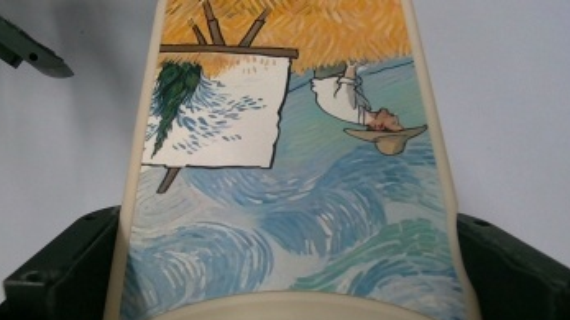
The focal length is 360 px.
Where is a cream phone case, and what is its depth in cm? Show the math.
Pixel: (289, 274)
Endpoints: (125, 196), (454, 196)
Apparent size = 454 - 125 = 329 px
True size ≈ 7.4 cm
Depth = focal length · true size / apparent size = 360 · 7.4 / 329 = 8.1 cm
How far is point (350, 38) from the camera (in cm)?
9.4
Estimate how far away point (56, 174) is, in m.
0.209
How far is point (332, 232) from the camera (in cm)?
7.7
